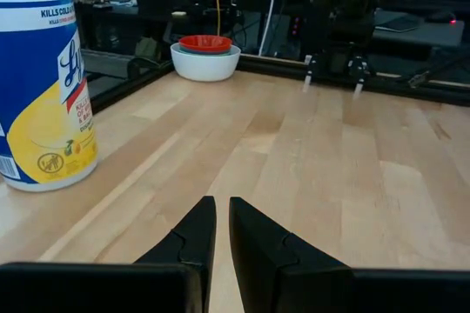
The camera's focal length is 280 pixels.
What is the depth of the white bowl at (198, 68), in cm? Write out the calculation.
Physical span ≈ 14.1 cm
Edge pixels: (174, 62), (237, 64)
Span in pixels = √((237 - 174)² + (64 - 62)²) = 63 px
Distance from the camera = focal length × physical span / span in pixels = 280 × 14.1 / 63 = 62.7 cm
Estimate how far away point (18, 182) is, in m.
0.292
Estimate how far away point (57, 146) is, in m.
0.281
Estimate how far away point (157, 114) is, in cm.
47.8
